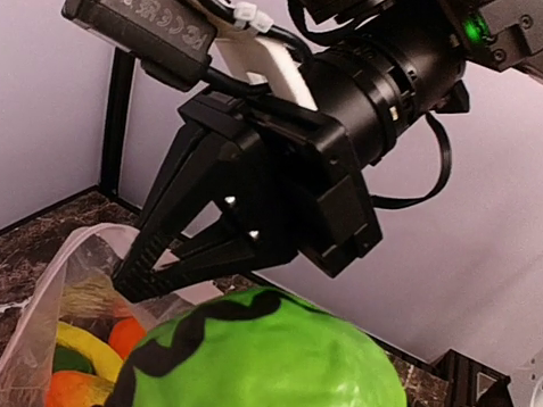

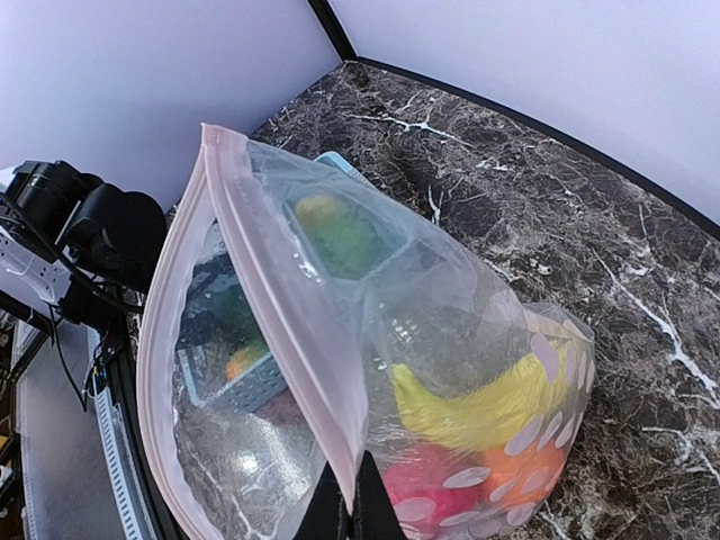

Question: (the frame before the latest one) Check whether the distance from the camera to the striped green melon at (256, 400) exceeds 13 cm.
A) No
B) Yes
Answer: A

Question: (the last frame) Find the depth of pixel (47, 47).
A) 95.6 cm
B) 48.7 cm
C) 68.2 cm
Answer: B

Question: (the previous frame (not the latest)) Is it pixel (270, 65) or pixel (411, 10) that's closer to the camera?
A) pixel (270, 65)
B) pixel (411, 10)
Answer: A

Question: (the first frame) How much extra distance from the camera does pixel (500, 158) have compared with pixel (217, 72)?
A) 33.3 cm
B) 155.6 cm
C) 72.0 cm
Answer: A

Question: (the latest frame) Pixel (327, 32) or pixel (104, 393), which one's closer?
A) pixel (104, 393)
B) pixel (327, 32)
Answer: A

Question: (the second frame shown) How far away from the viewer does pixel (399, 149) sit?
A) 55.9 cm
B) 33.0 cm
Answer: A

